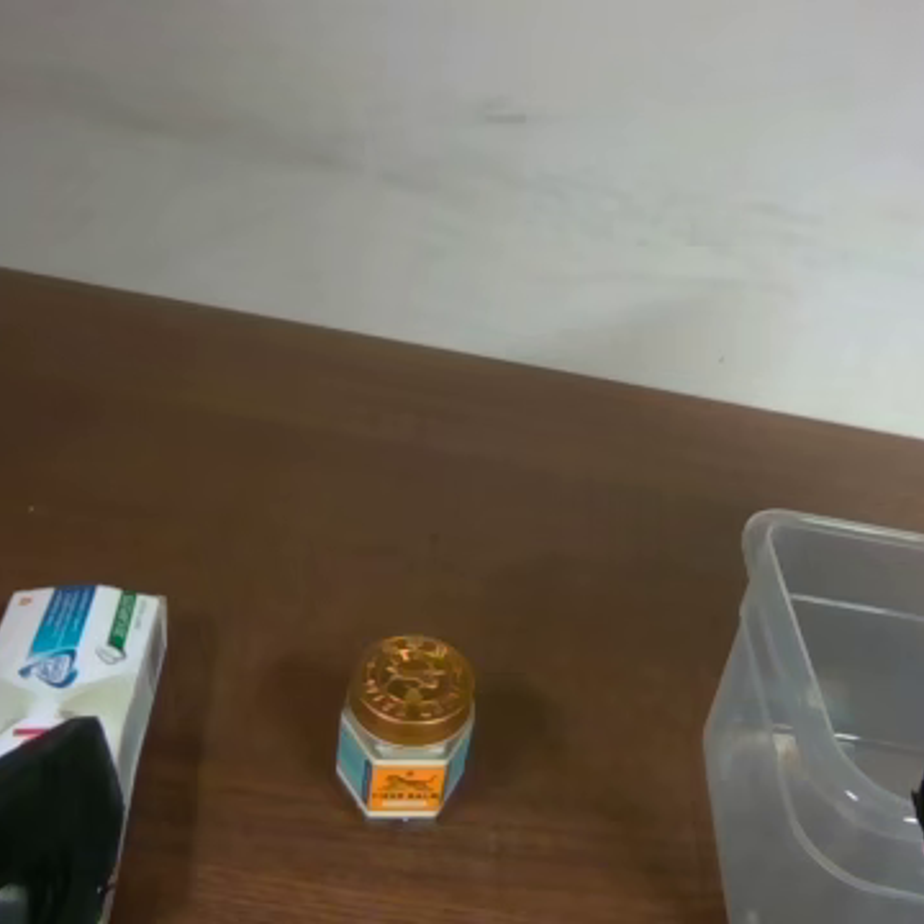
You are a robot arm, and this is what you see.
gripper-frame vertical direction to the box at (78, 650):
down
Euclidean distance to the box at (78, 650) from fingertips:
234 mm
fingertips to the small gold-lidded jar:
169 mm
